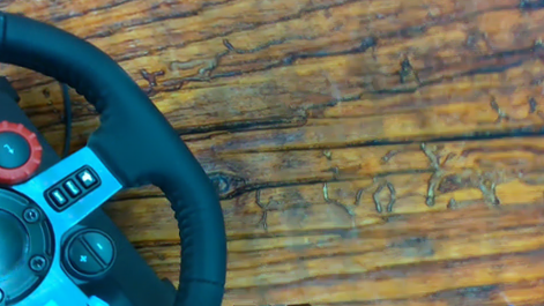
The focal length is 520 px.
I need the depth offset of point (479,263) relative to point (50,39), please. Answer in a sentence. Along the viewing axis, point (479,263) lies beyond point (50,39) by 4 inches.
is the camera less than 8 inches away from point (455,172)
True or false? False
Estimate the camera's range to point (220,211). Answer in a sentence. Point (220,211) appears at a camera distance of 14 inches.
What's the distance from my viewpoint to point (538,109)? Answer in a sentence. The camera sees point (538,109) at a depth of 16 inches.
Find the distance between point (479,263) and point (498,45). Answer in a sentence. The estimated distance from point (498,45) to point (479,263) is 7 inches.
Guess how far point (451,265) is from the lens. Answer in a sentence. Measured from the camera, point (451,265) is 17 inches away.
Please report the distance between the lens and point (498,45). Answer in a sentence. The camera is separated from point (498,45) by 16 inches.
